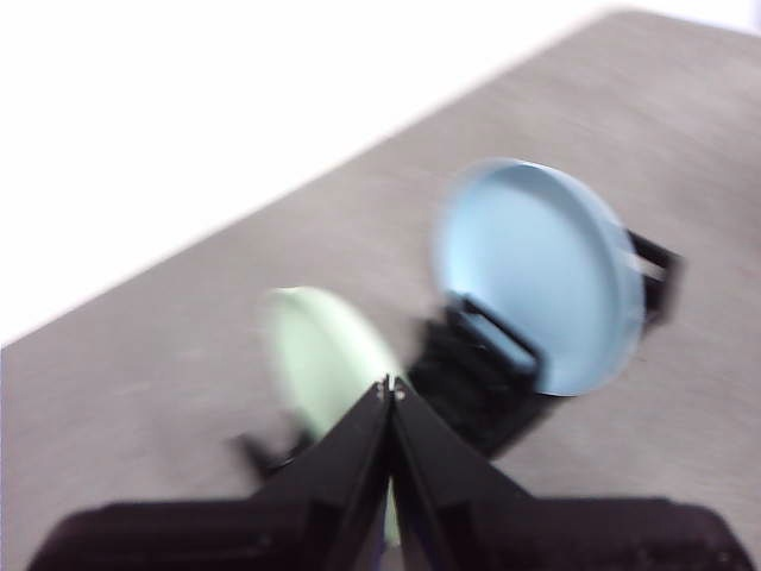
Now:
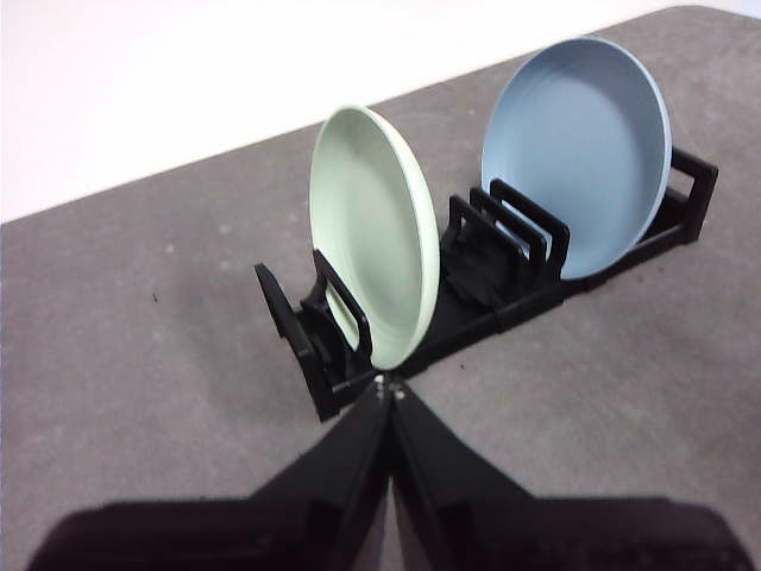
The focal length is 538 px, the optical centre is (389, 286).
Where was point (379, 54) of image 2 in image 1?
[326, 122]
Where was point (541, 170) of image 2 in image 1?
[511, 274]
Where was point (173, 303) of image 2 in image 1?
[156, 456]
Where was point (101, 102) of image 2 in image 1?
[44, 231]
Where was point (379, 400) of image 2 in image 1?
on the gripper
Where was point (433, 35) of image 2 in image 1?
[378, 92]
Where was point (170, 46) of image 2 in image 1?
[107, 162]
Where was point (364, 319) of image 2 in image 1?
hidden
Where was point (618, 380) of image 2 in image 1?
hidden
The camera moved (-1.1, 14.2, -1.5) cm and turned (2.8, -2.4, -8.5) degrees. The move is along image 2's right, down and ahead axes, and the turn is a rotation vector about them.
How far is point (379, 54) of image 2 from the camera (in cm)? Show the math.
Same point in image 1: (326, 122)
Lens distortion: small
With the camera's turn undone = (326, 122) rotated by (-2.8, 2.4, 8.5) degrees = (372, 145)
Parallax in y = 145 - 54 = 91 px
Pixels from centre = 145 - 286 = -141 px
Depth = (focal length × move down - pixels from centre × move ahead) / parallax = (538 × 14.2 - (-141) × (-1.5)) / 91 = (7639.6 - 211.5) / 91 = 7428.1 / 91 = 81.6 cm
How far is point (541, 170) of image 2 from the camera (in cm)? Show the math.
Same point in image 1: (511, 274)
Lens distortion: small
With the camera's turn undone = (511, 274) rotated by (-2.8, 2.4, 8.5) degrees = (533, 320)
Parallax in y = 320 - 170 = 150 px
Pixels from centre = 320 - 286 = 34 px
Depth = (focal length × move down - pixels from centre × move ahead) / parallax = (538 × 14.2 - 34 × (-1.5)) / 150 = (7639.6 - (-51)) / 150 = 7690.6 / 150 = 51.3 cm
